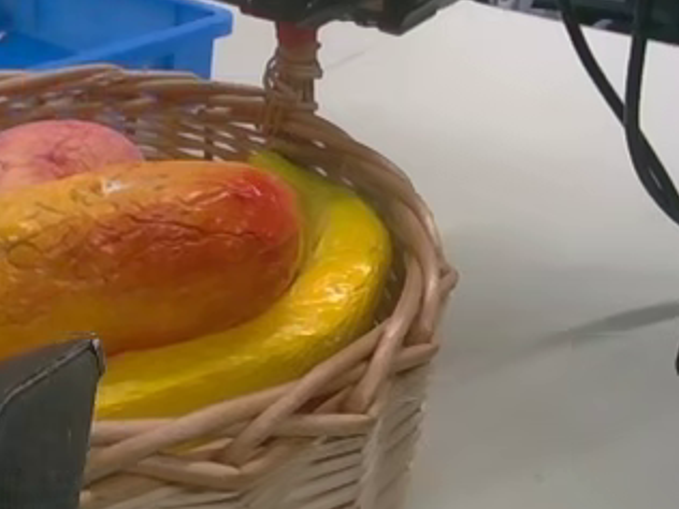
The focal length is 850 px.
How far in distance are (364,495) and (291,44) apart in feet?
0.50

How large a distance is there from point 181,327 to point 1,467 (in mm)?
136

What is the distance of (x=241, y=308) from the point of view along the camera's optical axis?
213mm

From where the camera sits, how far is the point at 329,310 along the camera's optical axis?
0.740 feet

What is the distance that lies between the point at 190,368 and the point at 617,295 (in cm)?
26.4

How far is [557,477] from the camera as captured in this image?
0.991ft

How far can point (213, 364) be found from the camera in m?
0.20

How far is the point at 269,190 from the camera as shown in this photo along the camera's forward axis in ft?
0.71

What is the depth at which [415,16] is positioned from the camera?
0.30 meters

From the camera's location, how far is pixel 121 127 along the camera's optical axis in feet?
1.04

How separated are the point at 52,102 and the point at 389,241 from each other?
13.6 cm

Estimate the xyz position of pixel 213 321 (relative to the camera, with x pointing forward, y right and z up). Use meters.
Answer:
(0.209, -0.031, -0.017)

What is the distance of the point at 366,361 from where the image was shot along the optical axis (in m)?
0.19

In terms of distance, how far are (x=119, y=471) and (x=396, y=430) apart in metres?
0.08

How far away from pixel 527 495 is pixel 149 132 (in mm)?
190

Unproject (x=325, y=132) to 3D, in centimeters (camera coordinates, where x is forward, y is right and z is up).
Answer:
(29.6, -0.5, 4.2)

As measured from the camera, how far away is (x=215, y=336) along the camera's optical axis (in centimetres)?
21.2

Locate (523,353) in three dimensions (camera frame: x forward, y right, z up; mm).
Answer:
(364, 78, -42)
